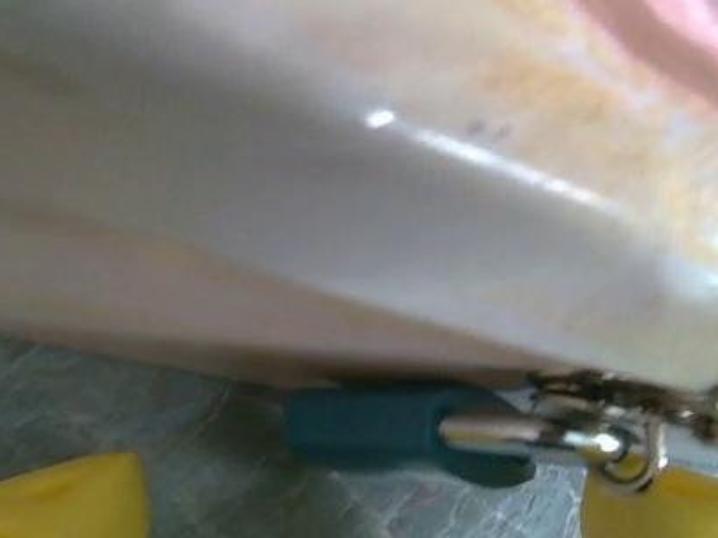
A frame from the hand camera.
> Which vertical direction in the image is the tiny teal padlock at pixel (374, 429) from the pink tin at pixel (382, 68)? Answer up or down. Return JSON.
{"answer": "down"}
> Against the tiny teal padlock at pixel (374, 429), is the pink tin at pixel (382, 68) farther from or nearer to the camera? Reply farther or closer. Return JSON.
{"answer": "closer"}
